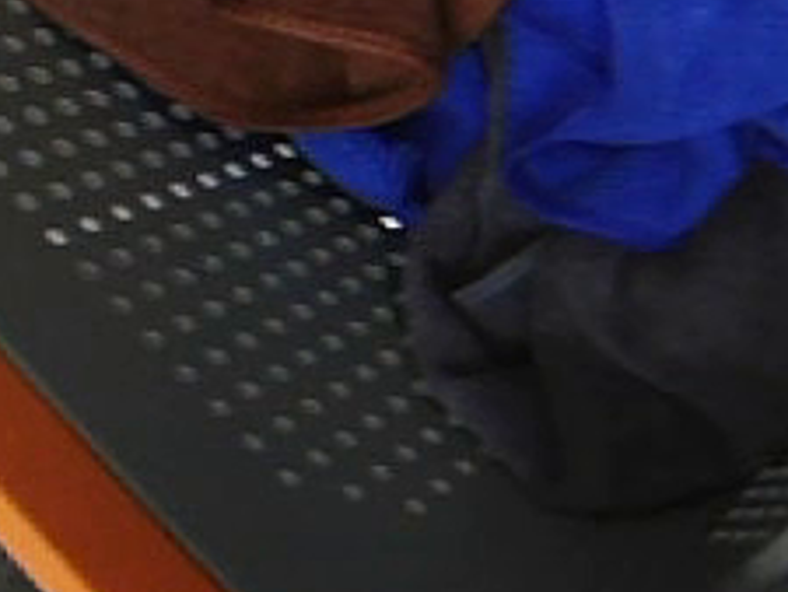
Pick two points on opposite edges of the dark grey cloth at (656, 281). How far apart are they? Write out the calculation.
Physical span ~ 8.9 cm
Opposite edges: (495, 443), (772, 166)
Apparent span = sqrt((772 - 495)**2 + (443 - 166)**2) = 392 px
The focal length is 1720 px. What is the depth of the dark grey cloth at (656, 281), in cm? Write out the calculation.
Distance from the camera = focal length * physical span / apparent span = 1720 * 8.9 / 392 = 39.1 cm
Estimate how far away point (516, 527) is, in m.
0.376
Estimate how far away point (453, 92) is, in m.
0.417
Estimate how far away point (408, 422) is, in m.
0.391
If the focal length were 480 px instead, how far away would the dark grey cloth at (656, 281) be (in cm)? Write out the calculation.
Distance from the camera = focal length * physical span / apparent span = 480 * 8.9 / 392 = 10.9 cm
